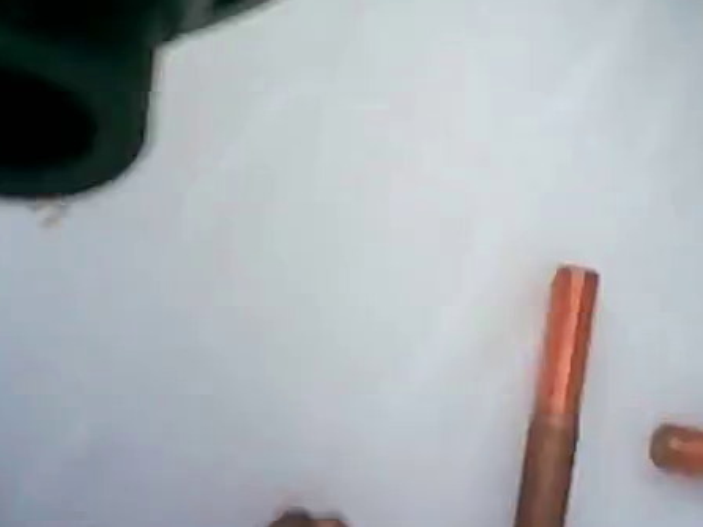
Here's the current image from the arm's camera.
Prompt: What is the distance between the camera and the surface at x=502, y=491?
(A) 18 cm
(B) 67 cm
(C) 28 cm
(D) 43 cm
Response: (C)

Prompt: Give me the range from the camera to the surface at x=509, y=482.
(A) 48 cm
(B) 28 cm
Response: (B)

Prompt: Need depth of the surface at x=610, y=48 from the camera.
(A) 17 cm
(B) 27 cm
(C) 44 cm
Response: (B)

